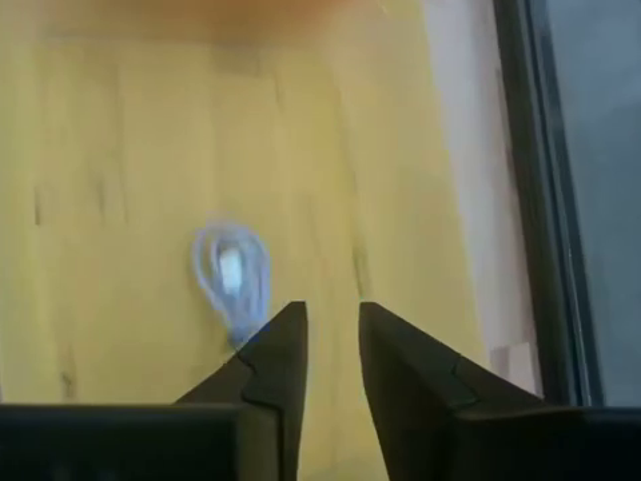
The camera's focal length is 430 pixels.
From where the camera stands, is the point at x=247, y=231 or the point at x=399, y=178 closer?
point at x=247, y=231
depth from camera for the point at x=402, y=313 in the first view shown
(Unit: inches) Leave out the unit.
10.5
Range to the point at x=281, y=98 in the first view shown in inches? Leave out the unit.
9.6
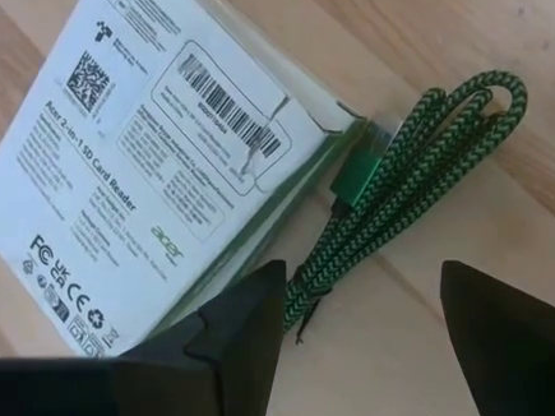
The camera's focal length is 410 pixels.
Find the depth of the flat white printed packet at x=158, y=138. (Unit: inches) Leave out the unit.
4.8
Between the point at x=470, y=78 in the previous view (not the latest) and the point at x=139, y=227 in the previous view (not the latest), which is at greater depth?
point at x=470, y=78 in the previous view (not the latest)
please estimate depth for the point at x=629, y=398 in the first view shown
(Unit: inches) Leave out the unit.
72.1
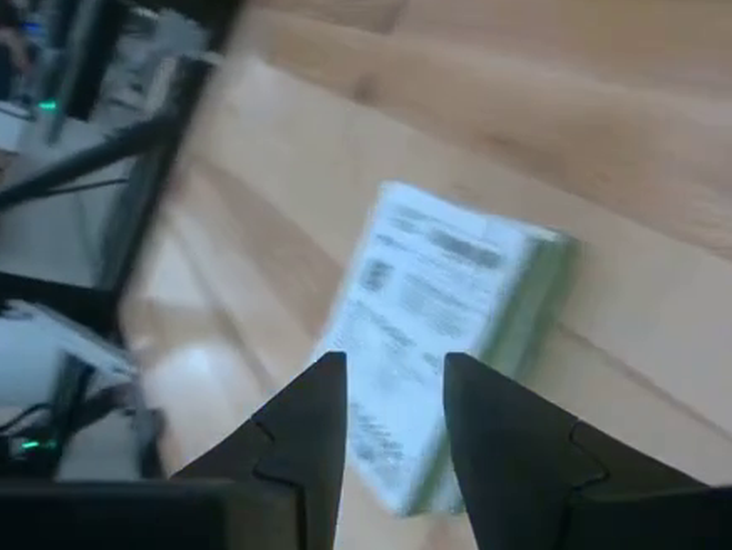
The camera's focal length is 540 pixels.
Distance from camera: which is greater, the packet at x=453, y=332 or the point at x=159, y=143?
point at x=159, y=143
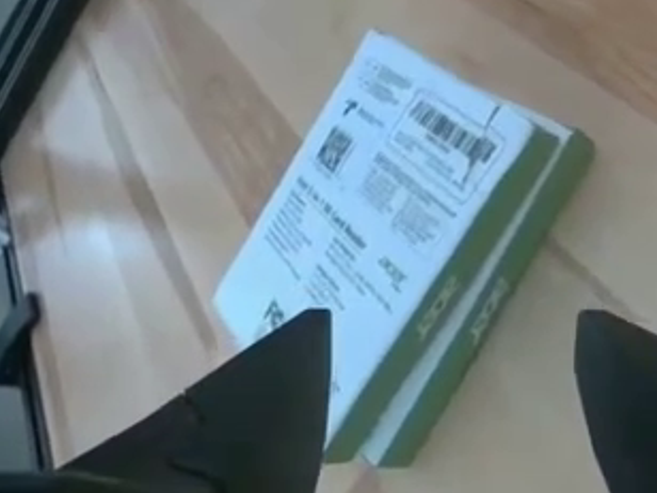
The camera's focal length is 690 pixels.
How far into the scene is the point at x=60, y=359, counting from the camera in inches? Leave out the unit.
16.8
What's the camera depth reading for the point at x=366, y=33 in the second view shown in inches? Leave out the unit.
4.9
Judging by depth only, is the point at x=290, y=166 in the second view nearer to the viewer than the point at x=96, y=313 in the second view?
yes
